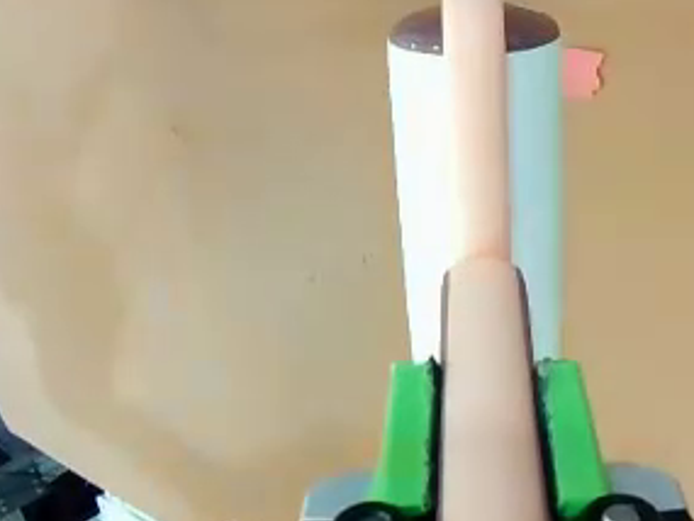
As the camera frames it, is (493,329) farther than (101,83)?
No

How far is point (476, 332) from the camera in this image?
6.51 inches

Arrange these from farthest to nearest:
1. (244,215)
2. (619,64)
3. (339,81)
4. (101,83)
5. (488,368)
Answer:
(101,83) → (244,215) → (339,81) → (619,64) → (488,368)

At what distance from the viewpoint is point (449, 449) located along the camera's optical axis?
13.9cm

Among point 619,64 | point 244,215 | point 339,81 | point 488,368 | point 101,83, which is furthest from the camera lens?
point 101,83

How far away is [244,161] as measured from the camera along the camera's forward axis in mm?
551

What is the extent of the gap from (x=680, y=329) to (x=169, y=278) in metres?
0.408

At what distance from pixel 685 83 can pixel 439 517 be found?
0.259 metres

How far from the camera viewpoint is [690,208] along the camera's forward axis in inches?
13.53

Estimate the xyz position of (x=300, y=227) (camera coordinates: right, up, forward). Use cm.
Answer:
(-2.8, 1.9, 52.9)

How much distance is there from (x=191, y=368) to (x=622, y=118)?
0.426 metres

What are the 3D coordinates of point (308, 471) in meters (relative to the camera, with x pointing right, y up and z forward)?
(-0.030, -0.146, 0.605)

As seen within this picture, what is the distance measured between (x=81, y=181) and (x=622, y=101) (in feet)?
1.657

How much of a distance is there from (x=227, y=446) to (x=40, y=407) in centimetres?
39.1

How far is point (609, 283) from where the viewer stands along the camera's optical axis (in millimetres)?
383

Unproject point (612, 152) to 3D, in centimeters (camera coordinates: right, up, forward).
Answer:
(11.3, 4.6, 36.3)

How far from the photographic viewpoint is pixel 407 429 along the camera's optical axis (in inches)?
5.72

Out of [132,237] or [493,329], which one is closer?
[493,329]

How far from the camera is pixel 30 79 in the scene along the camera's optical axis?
75.5 cm

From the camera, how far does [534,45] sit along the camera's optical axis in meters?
0.187

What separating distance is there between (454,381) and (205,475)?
23.82 inches

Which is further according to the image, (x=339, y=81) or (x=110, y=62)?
(x=110, y=62)

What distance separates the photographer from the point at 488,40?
178 mm
